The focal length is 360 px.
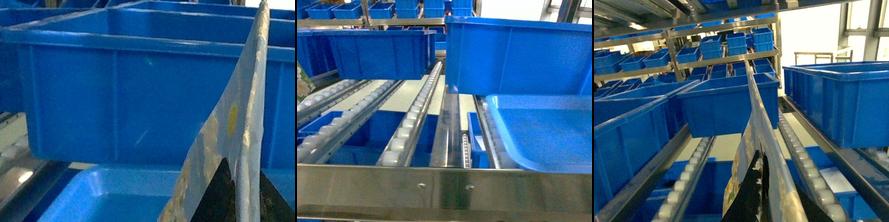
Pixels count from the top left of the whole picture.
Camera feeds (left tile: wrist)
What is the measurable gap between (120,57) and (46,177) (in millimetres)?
199

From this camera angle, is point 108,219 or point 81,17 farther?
point 81,17

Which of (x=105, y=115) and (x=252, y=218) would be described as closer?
(x=252, y=218)

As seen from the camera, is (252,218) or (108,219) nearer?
(252,218)

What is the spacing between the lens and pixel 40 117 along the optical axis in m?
0.470

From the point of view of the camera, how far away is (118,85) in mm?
431

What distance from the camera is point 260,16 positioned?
12.0 cm

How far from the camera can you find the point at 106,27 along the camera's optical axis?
2.502ft

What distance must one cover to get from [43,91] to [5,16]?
744 mm

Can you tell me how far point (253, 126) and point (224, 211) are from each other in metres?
0.024

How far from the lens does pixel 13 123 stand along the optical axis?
833 mm

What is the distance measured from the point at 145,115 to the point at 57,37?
13.3 cm

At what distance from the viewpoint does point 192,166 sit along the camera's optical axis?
175 mm

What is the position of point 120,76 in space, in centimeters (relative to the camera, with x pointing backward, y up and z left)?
(-42.6, 4.0, 3.0)

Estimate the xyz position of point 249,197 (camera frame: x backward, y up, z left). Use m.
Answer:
(-0.077, -0.019, -0.022)

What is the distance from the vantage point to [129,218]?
40.6cm

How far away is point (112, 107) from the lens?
0.444 m
